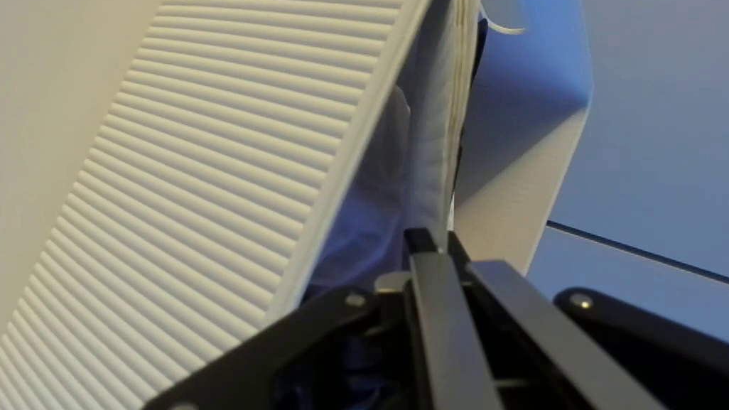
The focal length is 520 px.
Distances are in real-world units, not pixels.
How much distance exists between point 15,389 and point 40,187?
94 millimetres

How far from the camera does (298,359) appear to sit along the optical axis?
3.85 inches

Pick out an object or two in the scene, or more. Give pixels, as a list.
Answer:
- thin disposable plate [438,94]

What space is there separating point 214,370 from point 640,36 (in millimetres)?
716

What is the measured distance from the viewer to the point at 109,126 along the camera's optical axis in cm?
25.7

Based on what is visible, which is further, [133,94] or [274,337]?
[133,94]

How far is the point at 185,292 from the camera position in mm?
195

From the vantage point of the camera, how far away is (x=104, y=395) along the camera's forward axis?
0.202 m

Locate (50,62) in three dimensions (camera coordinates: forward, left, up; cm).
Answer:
(23.6, 14.7, 6.7)

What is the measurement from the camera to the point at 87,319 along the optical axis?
220mm

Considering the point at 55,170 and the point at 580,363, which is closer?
the point at 580,363

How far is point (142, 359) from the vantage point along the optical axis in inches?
7.73

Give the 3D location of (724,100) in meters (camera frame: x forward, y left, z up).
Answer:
(0.637, -0.425, 0.124)

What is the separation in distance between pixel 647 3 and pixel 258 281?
0.660 m

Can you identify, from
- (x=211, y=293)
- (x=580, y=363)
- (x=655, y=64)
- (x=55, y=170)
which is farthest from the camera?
(x=655, y=64)

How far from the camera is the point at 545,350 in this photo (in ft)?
0.321

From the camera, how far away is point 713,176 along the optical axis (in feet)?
2.151

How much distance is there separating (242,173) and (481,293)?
0.350 feet
